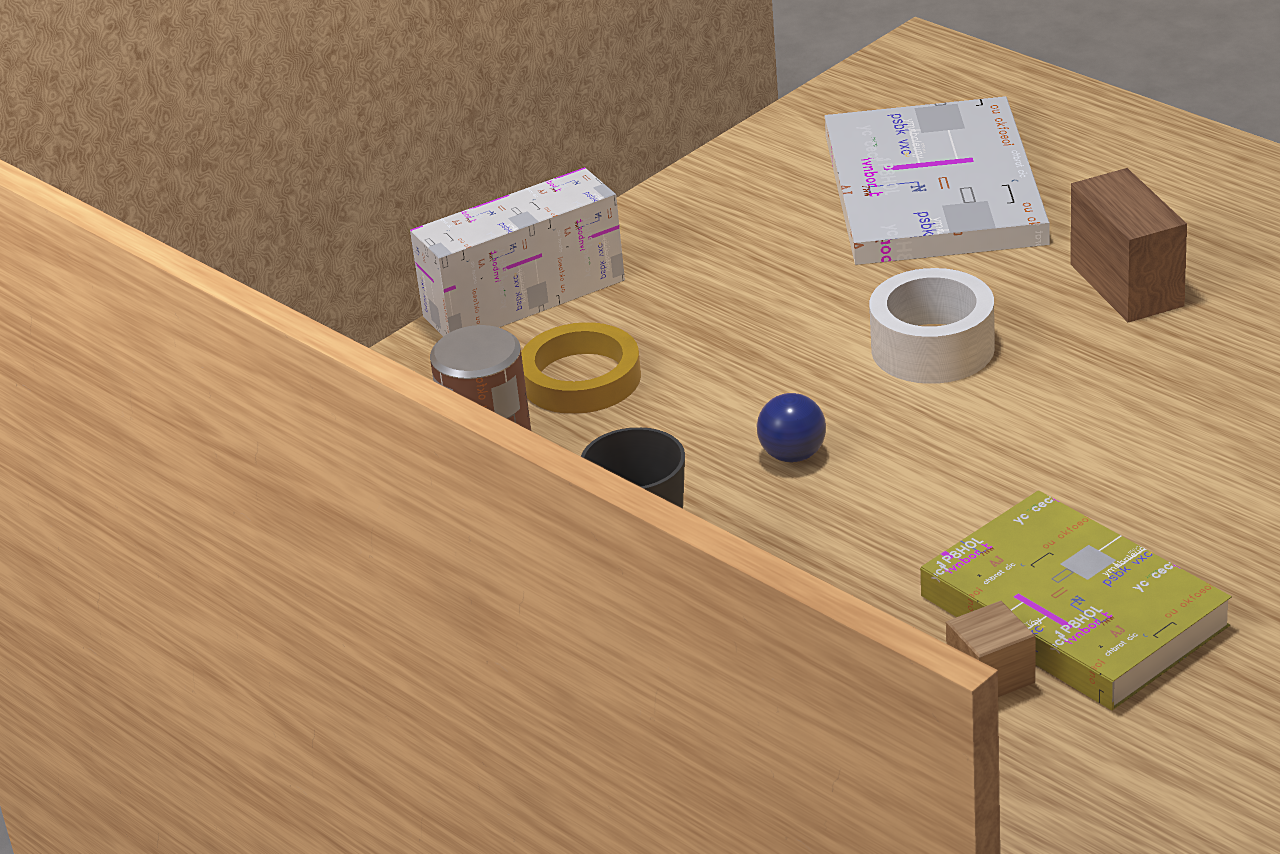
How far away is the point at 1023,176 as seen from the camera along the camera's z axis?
265.2 cm

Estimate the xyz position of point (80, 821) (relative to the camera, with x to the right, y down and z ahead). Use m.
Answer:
(-0.451, 0.318, 2.330)

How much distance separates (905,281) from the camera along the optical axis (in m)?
2.483

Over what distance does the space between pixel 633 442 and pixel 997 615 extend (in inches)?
12.48

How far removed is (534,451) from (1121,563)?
0.726 meters

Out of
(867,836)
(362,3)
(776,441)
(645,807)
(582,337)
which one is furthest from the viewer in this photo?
(362,3)

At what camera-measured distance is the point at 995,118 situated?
274.2cm

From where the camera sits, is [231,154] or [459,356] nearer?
[459,356]

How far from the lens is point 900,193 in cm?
264.5

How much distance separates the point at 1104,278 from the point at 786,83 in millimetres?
1712

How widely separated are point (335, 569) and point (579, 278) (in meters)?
0.814

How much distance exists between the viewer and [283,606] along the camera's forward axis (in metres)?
1.887

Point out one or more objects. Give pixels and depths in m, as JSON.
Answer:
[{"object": "ball", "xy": [791, 427], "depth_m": 2.328}]

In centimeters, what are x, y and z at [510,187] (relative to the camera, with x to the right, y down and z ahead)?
(-13.2, -24.3, 293.6)

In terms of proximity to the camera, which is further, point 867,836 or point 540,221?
point 540,221

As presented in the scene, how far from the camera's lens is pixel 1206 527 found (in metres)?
2.251

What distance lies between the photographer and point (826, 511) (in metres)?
2.308

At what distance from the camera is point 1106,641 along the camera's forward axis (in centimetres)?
210.8
